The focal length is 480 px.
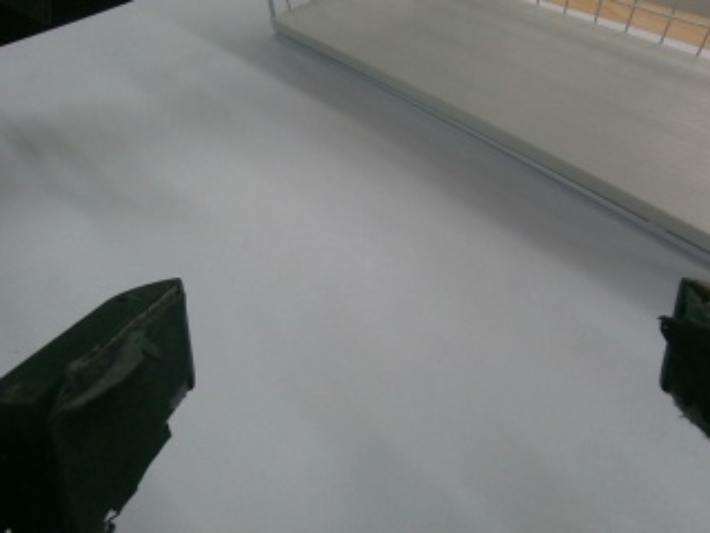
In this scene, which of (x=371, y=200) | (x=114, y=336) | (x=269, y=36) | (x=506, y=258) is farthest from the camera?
(x=269, y=36)

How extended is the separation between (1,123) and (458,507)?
0.40 metres

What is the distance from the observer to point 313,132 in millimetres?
320

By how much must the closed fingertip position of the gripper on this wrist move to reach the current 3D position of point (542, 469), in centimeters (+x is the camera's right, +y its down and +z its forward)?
(5.4, 6.9, 6.2)

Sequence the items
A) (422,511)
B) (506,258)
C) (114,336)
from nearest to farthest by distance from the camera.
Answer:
(114,336)
(422,511)
(506,258)

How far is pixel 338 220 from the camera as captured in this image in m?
0.27

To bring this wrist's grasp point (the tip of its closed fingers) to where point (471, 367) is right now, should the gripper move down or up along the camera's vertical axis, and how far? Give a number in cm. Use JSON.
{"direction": "down", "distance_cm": 3.7}

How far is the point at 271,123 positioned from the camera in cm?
33.1

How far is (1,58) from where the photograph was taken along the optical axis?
426 mm

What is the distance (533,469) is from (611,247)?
12.1 cm

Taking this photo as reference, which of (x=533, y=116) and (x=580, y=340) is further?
(x=533, y=116)

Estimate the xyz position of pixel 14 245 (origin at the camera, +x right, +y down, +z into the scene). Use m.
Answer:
(-0.190, -0.012, 0.279)

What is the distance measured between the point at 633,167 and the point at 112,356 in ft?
0.86

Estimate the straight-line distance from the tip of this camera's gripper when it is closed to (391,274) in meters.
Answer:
0.13

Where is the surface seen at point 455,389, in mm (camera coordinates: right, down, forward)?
(42, 51, 197)

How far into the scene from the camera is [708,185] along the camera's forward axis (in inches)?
9.18

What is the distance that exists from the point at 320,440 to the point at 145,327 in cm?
13.2

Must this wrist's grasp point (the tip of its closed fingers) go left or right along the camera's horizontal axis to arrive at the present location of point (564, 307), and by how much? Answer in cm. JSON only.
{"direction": "right", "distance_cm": 8.1}

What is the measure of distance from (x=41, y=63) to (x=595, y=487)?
0.49m

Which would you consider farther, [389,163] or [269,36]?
[269,36]

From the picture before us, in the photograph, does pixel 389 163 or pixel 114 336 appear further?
pixel 389 163

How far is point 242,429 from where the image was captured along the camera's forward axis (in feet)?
0.65

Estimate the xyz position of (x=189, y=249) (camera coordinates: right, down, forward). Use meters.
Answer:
(-0.088, -0.009, 0.264)

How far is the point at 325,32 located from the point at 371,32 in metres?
0.04

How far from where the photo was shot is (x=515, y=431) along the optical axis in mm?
184

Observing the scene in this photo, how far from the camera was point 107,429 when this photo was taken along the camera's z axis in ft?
0.21

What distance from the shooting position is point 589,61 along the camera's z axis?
0.32 metres
